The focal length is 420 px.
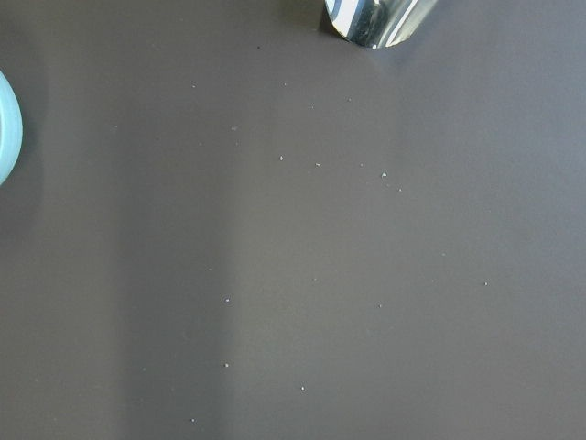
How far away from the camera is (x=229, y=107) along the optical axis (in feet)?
1.06

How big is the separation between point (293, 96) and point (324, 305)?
16.7 centimetres

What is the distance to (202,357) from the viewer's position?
0.35 m

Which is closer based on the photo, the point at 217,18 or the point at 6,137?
the point at 6,137

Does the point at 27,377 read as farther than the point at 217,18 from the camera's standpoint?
Yes

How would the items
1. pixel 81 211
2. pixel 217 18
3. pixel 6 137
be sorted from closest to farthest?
1. pixel 6 137
2. pixel 217 18
3. pixel 81 211

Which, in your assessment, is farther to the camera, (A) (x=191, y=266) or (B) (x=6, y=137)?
(A) (x=191, y=266)

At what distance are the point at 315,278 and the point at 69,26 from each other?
268 millimetres

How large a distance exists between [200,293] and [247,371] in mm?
77

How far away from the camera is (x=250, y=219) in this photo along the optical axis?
335 mm

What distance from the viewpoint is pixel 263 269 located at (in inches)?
13.39

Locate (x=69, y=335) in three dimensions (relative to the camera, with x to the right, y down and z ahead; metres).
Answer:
(-0.185, 0.096, 0.348)

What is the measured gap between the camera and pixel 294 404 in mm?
356

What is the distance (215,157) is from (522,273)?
0.858 feet

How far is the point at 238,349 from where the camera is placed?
1.147ft

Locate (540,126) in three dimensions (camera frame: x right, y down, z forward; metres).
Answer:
(0.189, -0.071, 0.324)

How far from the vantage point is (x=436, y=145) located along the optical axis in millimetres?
327

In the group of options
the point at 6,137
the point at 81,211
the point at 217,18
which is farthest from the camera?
the point at 81,211

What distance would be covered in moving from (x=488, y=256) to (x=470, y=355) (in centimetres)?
8.4

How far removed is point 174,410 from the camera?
1.172 feet

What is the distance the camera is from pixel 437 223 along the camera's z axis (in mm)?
335

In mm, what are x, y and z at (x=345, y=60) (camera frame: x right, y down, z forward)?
(39, -118, 318)

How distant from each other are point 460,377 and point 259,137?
256mm
